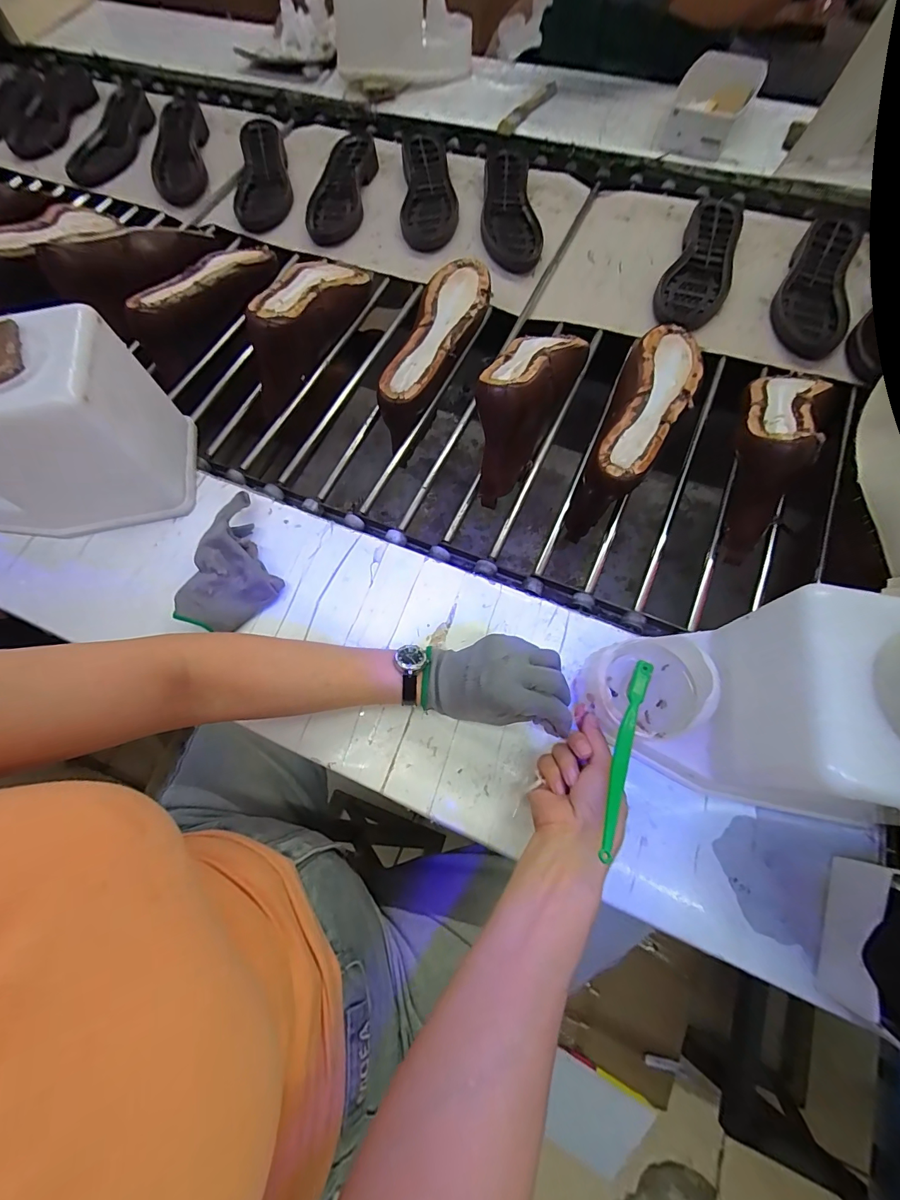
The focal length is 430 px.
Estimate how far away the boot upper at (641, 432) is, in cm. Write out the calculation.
Opposite edges: (664, 324), (576, 542)
Real size: about 30.3 cm
Size in the image = sqrt((664 - 576)^2 + (542 - 324)^2) = 235 px
Depth = focal length * real size / size in the image = 430 * 30.3 / 235 = 55.4 cm
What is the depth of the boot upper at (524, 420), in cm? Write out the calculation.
Opposite edges: (577, 337), (482, 506)
Real size: about 23.3 cm
Size in the image = sqrt((577 - 482)^2 + (506 - 337)^2) = 194 px
Depth = focal length * real size / size in the image = 430 * 23.3 / 194 = 51.6 cm
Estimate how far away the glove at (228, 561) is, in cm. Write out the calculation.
Opposite edges: (247, 492), (188, 623)
Real size: about 15.0 cm
Size in the image = sqrt((247 - 188)^2 + (623 - 492)^2) = 144 px
Depth = focal length * real size / size in the image = 430 * 15.0 / 144 = 44.8 cm
